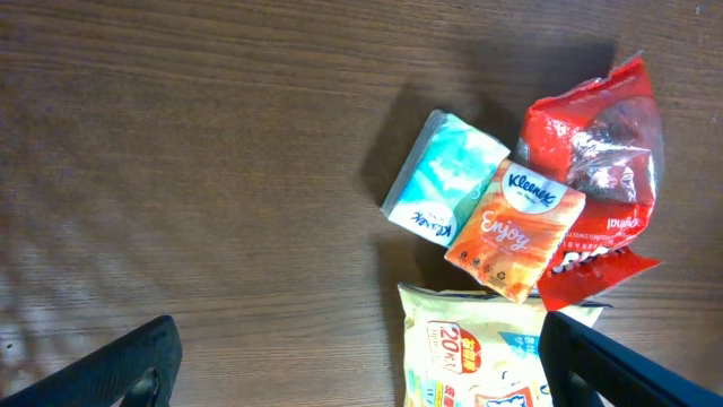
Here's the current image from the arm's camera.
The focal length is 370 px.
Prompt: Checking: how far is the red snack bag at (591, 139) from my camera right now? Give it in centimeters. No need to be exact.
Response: Roughly 22 cm.

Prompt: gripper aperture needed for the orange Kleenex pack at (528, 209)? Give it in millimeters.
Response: Something like 50 mm.

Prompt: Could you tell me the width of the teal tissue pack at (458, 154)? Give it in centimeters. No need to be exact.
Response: 5 cm

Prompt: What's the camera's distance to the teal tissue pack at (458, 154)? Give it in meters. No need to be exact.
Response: The teal tissue pack at (458, 154) sits about 0.22 m away.

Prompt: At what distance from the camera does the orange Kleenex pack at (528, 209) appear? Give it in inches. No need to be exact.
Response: Its depth is about 9 in.

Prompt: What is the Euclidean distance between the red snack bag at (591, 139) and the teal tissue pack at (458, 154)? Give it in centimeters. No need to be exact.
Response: Around 8 cm.

